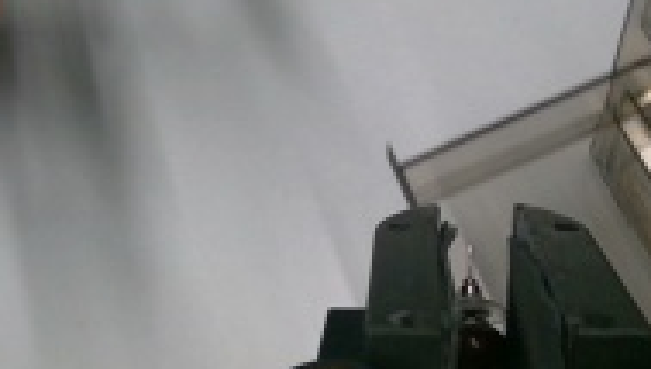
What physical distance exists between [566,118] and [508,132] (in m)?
0.019

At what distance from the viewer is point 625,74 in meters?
0.189

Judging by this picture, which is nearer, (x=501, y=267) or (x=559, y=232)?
(x=559, y=232)

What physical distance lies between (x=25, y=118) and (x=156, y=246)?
82mm

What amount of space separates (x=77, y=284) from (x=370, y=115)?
11.8cm

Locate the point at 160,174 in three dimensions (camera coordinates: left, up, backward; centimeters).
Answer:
(5.9, 0.4, -28.1)

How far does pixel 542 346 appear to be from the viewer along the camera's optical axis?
76mm

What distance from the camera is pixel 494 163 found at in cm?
20.6

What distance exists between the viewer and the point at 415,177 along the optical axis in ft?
0.645

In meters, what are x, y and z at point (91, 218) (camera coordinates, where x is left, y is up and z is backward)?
(0.083, -0.013, -0.278)

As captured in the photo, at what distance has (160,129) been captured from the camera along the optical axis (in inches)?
11.40

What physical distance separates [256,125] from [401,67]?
58 millimetres

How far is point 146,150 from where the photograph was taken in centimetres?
28.7

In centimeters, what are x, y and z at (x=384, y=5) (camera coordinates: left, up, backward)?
(-2.4, 7.0, -29.6)

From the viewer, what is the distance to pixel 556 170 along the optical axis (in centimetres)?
25.0

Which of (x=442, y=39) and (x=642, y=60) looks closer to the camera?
(x=642, y=60)

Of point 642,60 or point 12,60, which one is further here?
point 12,60

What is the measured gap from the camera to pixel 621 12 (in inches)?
10.75

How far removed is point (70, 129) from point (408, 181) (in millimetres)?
162

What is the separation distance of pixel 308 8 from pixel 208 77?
4.8 centimetres

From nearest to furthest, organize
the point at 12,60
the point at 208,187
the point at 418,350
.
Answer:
the point at 418,350, the point at 208,187, the point at 12,60

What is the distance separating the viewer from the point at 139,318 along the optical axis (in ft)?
0.843

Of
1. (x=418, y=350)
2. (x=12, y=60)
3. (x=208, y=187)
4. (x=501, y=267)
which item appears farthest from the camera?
(x=12, y=60)
